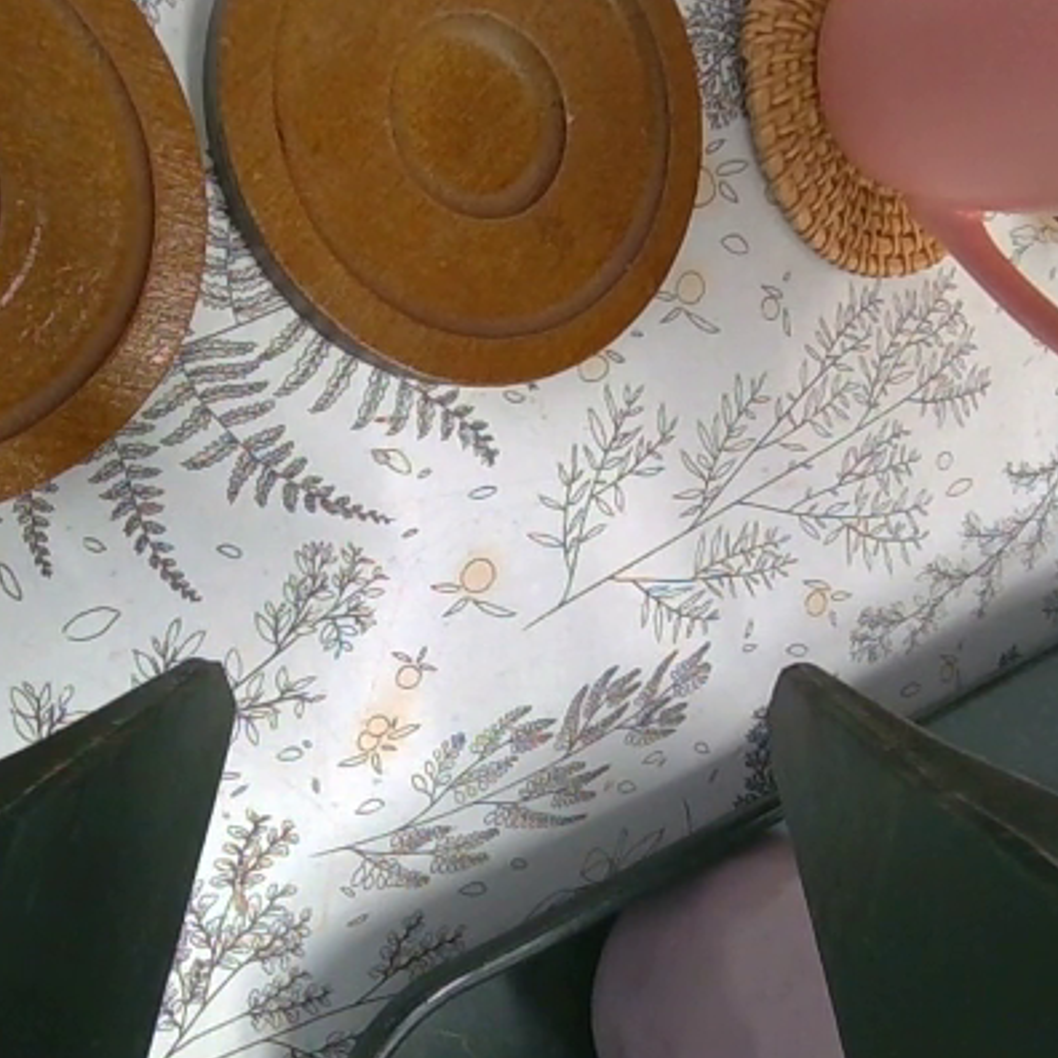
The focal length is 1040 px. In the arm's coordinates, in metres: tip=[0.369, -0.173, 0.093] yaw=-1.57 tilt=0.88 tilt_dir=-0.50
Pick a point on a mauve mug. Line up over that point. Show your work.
Mauve mug: at (714, 1024)
Where the gripper would land: (308, 594)
Gap right in the picture ≈ 0.073 m
Gap up in the picture ≈ -0.095 m
Picture right, in the arm's axes = (cos(yaw), sin(yaw)) = (cos(-1.57), sin(-1.57)) = (0.001, -1.000)
Picture up, in the arm's axes = (-sin(yaw), cos(yaw)) = (1.000, 0.001)
Move = gap right * picture right + gap up * picture up = 0.073 * (0.001, -1.000) + (-0.095) * (1.000, 0.001) = (-0.095, -0.073) m
Target = tip + move = (0.369, -0.173) + (-0.095, -0.073) = (0.274, -0.246) m
Distance to move = sqrt((-0.095)^2 + (-0.073)^2) = 0.120 m
Lined up to begin with (within 0.02 m)? 0.120 >= 0.02, so no
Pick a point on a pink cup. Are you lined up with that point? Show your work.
Pink cup: at (1035, 54)
Where the gripper would land: (308, 594)
Gap right in the picture ≈ 0.117 m
Gap up in the picture ≈ 0.106 m
Picture right, in the arm's axes = (cos(yaw), sin(yaw)) = (cos(-1.57), sin(-1.57)) = (0.001, -1.000)
Picture up, in the arm's axes = (-sin(yaw), cos(yaw)) = (1.000, 0.001)
Move = gap right * picture right + gap up * picture up = 0.117 * (0.001, -1.000) + 0.106 * (1.000, 0.001) = (0.106, -0.117) m
Target = tip + move = (0.369, -0.173) + (0.106, -0.117) = (0.475, -0.290) m
Distance to move = sqrt(0.106^2 + (-0.117)^2) = 0.158 m
Lined up (within 0.02 m)? 0.158 >= 0.02, so no
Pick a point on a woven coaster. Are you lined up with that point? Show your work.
Woven coaster: at (856, 223)
Where the gripper would land: (308, 594)
Gap right in the picture ≈ 0.144 m
Gap up in the picture ≈ 0.087 m
Picture right, in the arm's axes = (cos(yaw), sin(yaw)) = (cos(-1.57), sin(-1.57)) = (0.001, -1.000)
Picture up, in the arm's axes = (-sin(yaw), cos(yaw)) = (1.000, 0.001)
Move = gap right * picture right + gap up * picture up = 0.144 * (0.001, -1.000) + 0.087 * (1.000, 0.001) = (0.087, -0.144) m
Target = tip + move = (0.369, -0.173) + (0.087, -0.144) = (0.456, -0.317) m
Distance to move = sqrt(0.087^2 + (-0.144)^2) = 0.168 m
Lined up (within 0.02 m)? 0.168 >= 0.02, so no
